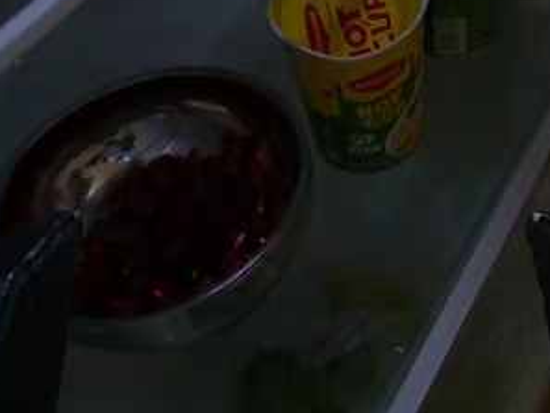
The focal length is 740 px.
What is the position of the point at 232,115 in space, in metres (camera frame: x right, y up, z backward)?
(-0.024, 0.052, -0.424)

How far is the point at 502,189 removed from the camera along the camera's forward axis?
43.3cm

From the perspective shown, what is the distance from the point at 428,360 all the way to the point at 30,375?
1.054ft

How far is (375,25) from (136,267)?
19.1 cm

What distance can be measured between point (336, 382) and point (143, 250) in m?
0.123

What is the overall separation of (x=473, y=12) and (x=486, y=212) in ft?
0.434

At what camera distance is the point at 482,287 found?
402 mm

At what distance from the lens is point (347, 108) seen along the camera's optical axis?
1.324 feet

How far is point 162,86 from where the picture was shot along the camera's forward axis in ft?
1.407

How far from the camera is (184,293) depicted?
15.05 inches

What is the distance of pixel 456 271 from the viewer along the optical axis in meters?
0.417

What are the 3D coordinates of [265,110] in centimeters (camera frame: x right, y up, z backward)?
(-0.5, 5.4, -41.1)

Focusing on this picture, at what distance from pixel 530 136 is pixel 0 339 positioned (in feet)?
1.413

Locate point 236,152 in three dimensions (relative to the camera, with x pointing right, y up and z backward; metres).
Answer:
(-0.022, 0.031, -0.425)

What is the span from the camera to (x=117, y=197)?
42.1cm

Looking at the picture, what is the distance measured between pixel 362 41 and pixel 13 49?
0.241 m

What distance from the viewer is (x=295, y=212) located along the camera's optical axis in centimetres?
36.5

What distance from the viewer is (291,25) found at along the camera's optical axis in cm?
40.6
